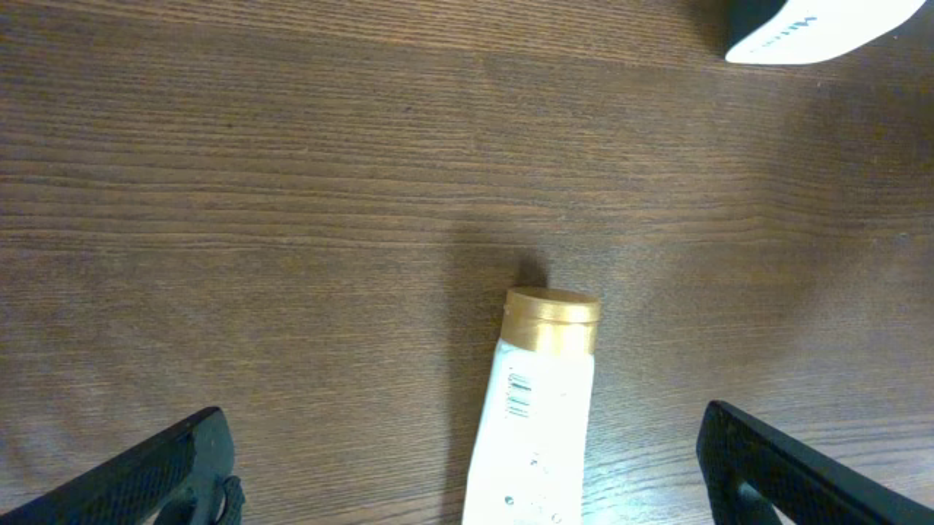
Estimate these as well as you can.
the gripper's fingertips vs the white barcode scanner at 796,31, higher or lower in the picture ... lower
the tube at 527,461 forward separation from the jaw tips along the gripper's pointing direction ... 10 centimeters
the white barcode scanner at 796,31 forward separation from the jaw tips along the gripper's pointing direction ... 22 centimeters
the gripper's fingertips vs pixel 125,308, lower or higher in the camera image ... lower
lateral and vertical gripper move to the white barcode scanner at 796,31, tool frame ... right 18 centimeters / up 7 centimeters
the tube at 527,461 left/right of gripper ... right
